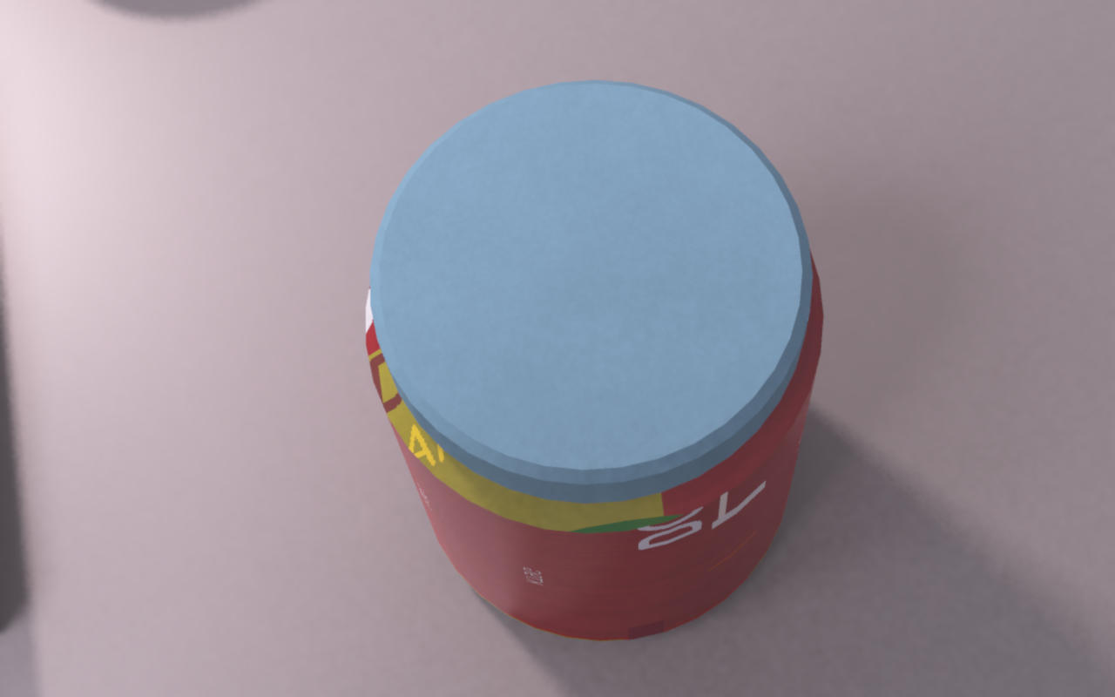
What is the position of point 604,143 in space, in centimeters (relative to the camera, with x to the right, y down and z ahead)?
(0.9, -3.8, 33.2)

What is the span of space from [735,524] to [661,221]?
0.065 meters

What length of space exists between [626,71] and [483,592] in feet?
0.478

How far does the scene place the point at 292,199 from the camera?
18.03 inches

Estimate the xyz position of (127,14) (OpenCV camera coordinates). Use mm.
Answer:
(-115, -89, 481)

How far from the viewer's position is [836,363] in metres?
0.434

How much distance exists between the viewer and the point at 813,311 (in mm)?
337

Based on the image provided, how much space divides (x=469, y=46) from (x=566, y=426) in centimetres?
18.7

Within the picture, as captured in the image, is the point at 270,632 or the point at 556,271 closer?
the point at 556,271

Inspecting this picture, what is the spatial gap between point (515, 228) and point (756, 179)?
0.147 feet

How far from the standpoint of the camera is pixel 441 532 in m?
0.385

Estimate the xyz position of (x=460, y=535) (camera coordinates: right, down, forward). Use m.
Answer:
(-0.020, 0.038, 0.363)

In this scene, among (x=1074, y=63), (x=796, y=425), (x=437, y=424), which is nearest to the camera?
(x=437, y=424)

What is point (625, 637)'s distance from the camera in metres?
0.403

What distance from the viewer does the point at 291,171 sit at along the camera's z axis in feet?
1.512

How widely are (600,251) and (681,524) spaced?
0.052m

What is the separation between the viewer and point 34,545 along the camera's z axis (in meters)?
0.427

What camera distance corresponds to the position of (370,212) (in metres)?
0.455

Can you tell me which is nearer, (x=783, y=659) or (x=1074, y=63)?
(x=783, y=659)

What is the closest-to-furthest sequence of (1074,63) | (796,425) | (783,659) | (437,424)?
(437,424) → (796,425) → (783,659) → (1074,63)

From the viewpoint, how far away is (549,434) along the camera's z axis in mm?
311

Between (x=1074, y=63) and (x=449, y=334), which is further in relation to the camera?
(x=1074, y=63)

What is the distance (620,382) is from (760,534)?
0.082 metres
